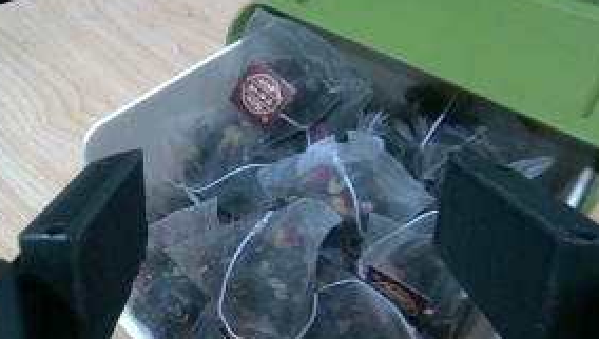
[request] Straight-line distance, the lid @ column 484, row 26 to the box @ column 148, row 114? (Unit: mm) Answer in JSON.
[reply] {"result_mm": 146}
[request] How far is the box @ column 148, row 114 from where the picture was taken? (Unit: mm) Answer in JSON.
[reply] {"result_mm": 168}
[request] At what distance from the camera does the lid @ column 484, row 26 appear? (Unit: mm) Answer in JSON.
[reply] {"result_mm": 204}
